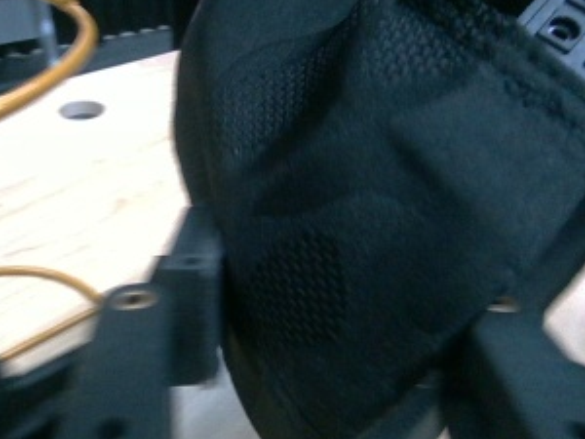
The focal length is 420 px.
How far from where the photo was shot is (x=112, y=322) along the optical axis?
66 millimetres

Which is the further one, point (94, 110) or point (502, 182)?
point (94, 110)

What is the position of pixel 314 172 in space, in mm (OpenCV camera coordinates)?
(4, -8, 77)

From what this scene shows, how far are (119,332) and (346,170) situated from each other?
0.151 feet

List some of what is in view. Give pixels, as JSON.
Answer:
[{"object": "mesh fabric", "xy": [383, 209]}]

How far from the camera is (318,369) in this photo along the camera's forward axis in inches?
3.19

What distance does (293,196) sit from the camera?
78 millimetres

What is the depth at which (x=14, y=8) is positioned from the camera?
146.5cm

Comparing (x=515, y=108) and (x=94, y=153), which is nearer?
(x=515, y=108)

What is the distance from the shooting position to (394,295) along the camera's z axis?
0.076m

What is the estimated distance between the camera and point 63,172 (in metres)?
0.366

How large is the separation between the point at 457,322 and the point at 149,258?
26.6 centimetres

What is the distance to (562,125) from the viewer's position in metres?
0.073

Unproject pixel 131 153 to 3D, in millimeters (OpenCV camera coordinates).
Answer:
(-160, -66, 407)

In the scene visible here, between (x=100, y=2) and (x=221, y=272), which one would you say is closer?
(x=221, y=272)

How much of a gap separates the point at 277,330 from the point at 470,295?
0.114 ft

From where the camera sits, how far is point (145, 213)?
13.41 inches

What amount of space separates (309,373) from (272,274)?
0.020 metres
